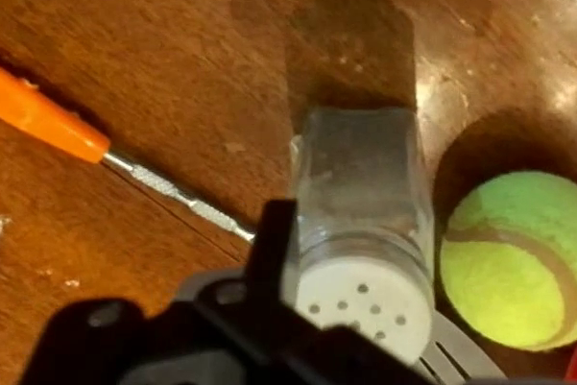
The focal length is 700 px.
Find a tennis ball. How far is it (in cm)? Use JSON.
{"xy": [532, 255], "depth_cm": 22.8}
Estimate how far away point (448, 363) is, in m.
0.287
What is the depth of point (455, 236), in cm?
24.8
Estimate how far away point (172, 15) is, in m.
0.255
